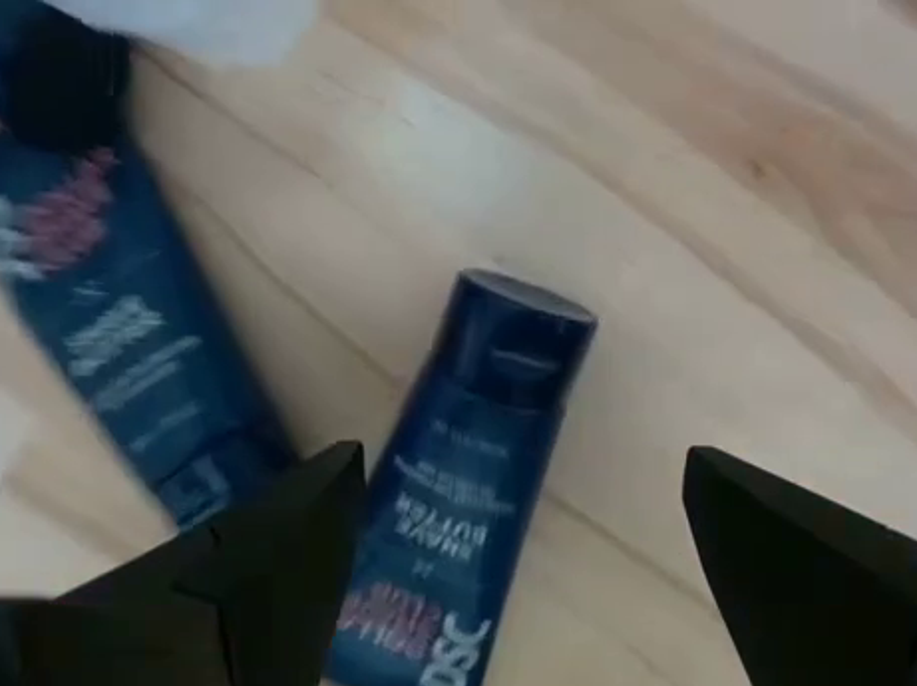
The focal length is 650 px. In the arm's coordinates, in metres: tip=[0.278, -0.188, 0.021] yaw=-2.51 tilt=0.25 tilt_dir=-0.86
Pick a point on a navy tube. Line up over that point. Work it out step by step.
Navy tube: pixel (462, 504)
Going straight down, the gripper lands at: (526, 460)
Gap right in the image: about -0.011 m
Gap up in the image: about -0.007 m
Image right, in the arm's axes = (cos(yaw), sin(yaw)) = (cos(-2.51), sin(-2.51)) = (-0.807, -0.590)
Image up, in the arm's axes = (-sin(yaw), cos(yaw)) = (0.590, -0.807)
Move = gap right * image right + gap up * image up = -0.011 * (-0.807, -0.590) + (-0.007) * (0.590, -0.807) = (0.005, 0.012) m
Target = tip + move = (0.278, -0.188) + (0.005, 0.012) = (0.283, -0.176) m
Length of the move = sqrt(0.005^2 + 0.012^2) = 0.013 m
Already lined up (within 0.02 m)? 0.013 < 0.02, so yes
